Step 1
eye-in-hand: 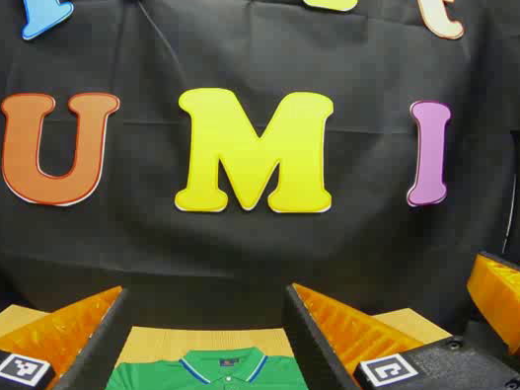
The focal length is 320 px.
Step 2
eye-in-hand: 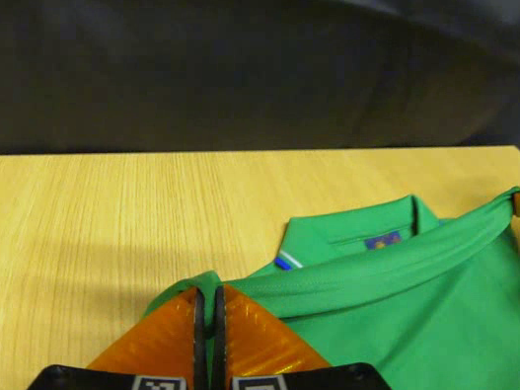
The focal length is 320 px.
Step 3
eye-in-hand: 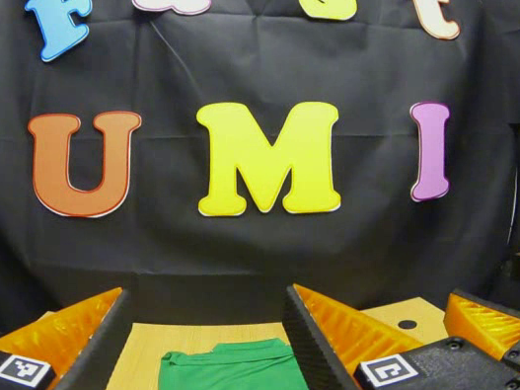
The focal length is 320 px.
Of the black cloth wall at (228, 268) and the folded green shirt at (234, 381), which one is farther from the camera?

the black cloth wall

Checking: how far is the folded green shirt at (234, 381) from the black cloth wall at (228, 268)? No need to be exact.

about 294 mm

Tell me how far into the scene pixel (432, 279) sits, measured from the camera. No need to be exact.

about 767 mm

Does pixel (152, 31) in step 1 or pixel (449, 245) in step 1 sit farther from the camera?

pixel (449, 245) in step 1

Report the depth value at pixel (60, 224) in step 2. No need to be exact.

about 193 mm

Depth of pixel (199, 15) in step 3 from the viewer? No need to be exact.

about 653 mm

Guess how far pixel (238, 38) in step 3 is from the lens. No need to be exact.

about 669 mm

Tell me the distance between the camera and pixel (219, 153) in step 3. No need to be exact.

about 672 mm

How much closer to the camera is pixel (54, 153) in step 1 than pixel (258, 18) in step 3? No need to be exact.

101 mm

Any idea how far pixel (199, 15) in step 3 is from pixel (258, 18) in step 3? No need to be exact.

about 147 mm

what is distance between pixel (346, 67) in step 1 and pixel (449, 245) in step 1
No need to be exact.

about 582 mm

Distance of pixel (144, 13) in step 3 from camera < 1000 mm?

yes

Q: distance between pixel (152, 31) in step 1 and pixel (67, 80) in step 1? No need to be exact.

about 233 mm

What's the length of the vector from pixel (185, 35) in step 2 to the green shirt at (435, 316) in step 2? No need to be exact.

about 294 mm

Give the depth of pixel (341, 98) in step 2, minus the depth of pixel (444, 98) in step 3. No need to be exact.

-445 mm

